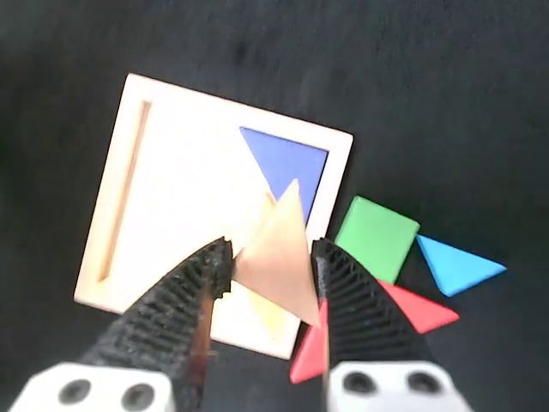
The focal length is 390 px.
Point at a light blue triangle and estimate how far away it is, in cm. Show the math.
Location: (455, 265)
Opposite edges: (445, 295), (462, 250)
Span in pixels = sqrt((462 - 445)^2 + (295 - 250)^2) = 48 px
True span ≈ 2.6 cm
Depth = focal length * true span / span in pixels = 390 * 2.6 / 48 = 21.1 cm
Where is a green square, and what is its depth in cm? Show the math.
Location: (377, 239)
Opposite edges: (341, 224), (407, 254)
Span in pixels = sqrt((407 - 341)^2 + (254 - 224)^2) = 72 px
True span ≈ 3.8 cm
Depth = focal length * true span / span in pixels = 390 * 3.8 / 72 = 20.6 cm
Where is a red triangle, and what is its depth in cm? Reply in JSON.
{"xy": [420, 312], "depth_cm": 20.8}
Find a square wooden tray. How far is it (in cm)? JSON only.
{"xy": [112, 215], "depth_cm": 21.1}
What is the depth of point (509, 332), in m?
0.22
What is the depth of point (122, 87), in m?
0.21
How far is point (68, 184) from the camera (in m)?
0.21
